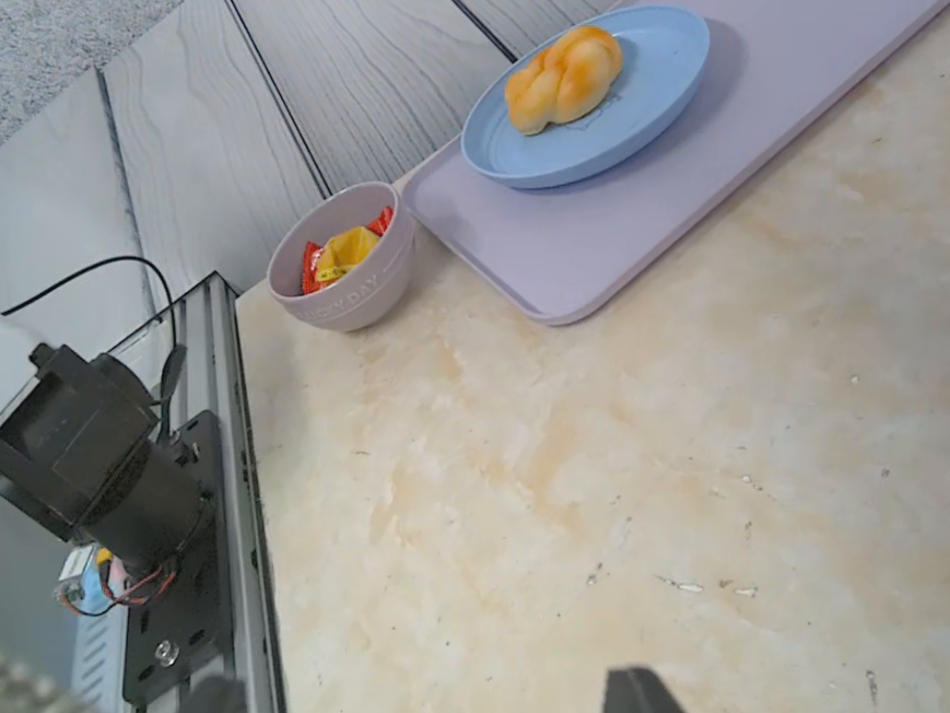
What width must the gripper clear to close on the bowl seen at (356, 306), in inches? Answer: 4.1 in.
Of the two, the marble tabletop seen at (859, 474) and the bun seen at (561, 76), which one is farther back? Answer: The bun.
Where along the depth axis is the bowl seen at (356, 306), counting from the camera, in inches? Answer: 20.0 in.
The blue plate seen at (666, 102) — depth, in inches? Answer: 19.4 in.
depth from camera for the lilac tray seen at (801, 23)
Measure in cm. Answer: 50.3 cm.
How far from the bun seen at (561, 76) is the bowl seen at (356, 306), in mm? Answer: 225 mm.
